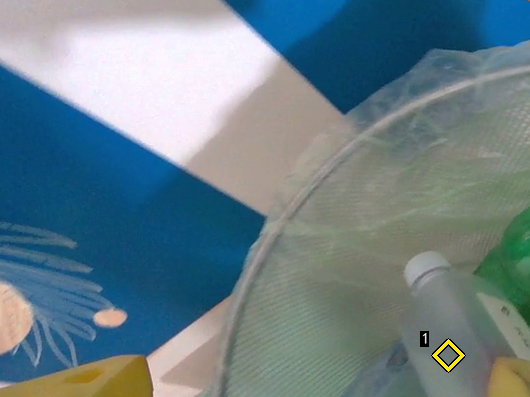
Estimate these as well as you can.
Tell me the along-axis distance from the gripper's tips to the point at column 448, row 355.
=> Counting only the direction the gripper points, the point at column 448, row 355 is ahead of the jaw tips by 10.5 cm.
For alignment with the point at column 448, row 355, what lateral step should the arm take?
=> Taken left-right from the claw, the point at column 448, row 355 is located 6.9 cm to the right.
